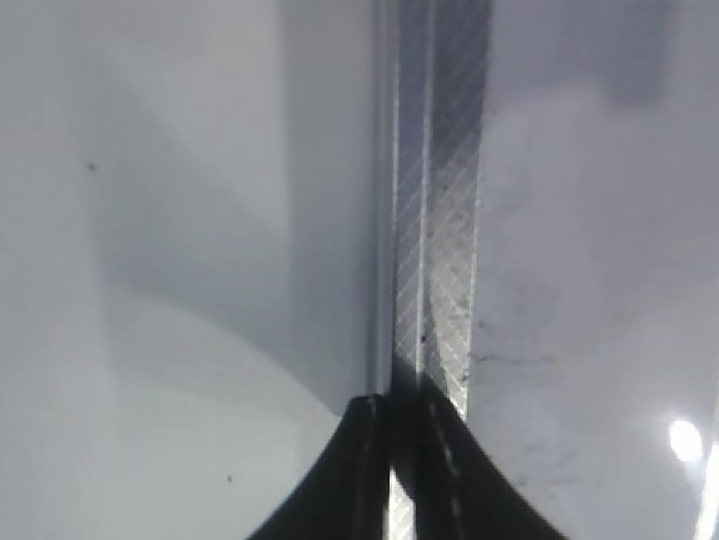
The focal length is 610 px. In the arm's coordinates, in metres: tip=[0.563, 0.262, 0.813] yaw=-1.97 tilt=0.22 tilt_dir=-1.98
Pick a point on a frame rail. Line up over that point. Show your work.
Frame rail: pixel (440, 251)
Where the gripper would land: (388, 420)
Error right in the picture ≈ 0.010 m
Error up in the picture ≈ 0.037 m
Picture right, in the arm's axes = (cos(yaw), sin(yaw)) = (cos(-1.97), sin(-1.97)) = (-0.389, -0.921)
Picture up, in the arm's axes = (-sin(yaw), cos(yaw)) = (0.921, -0.389)
Move = error right · picture right + error up · picture up = 0.010 · (-0.389, -0.921) + 0.037 · (0.921, -0.389) = (0.030, -0.024) m
New position = tip + move = (0.563, 0.262) + (0.030, -0.024) = (0.593, 0.238) m
Length of the move = √(0.030² + (-0.024)²) = 0.038 m
Lined up before moving (within 0.02 m)? 0.038 ≥ 0.02, so no
